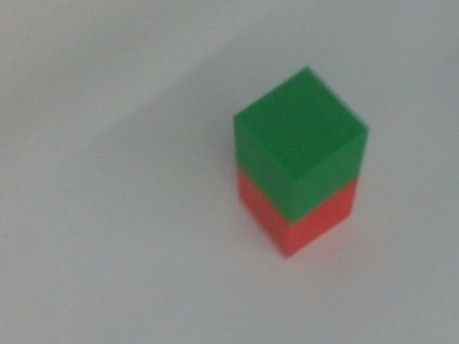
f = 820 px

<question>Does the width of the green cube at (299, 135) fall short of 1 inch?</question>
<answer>No</answer>
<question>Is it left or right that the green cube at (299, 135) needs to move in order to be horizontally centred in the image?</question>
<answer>left</answer>
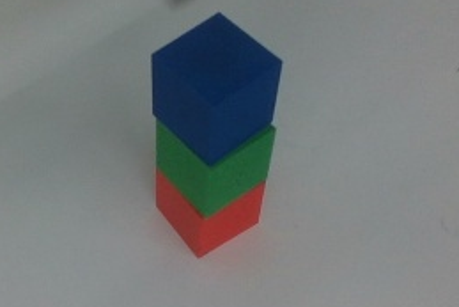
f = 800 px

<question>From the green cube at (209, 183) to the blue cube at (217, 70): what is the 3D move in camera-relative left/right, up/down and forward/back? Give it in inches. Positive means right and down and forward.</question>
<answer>(+0.0, -2.3, -1.6)</answer>
